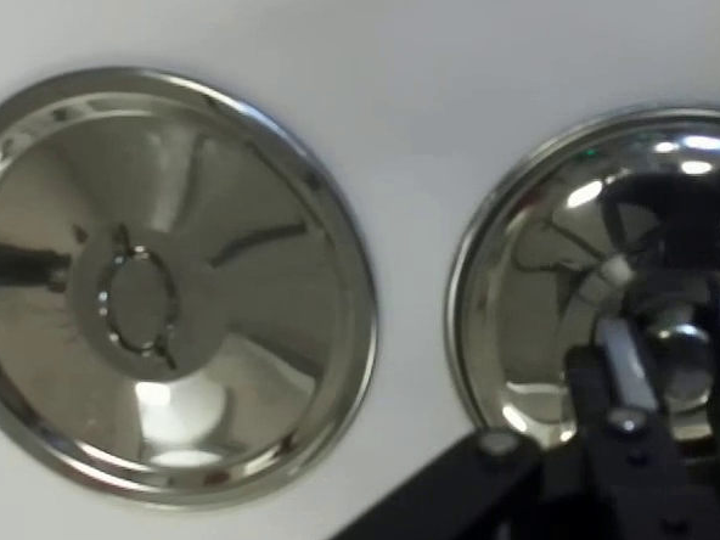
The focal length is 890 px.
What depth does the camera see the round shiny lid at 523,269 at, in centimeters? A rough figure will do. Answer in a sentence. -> In camera coordinates, the round shiny lid at 523,269 has a depth of 18 centimeters.
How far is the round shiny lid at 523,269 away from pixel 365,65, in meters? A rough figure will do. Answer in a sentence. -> Pixel 365,65 lies at a distance from the round shiny lid at 523,269 of about 0.05 meters.
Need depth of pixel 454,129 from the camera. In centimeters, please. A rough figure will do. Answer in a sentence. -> The distance from the camera to pixel 454,129 is 18 centimeters.
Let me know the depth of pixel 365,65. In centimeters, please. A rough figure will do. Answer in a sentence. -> In this image, the depth of pixel 365,65 is roughly 18 centimeters.
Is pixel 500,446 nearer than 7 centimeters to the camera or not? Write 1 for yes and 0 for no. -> 0
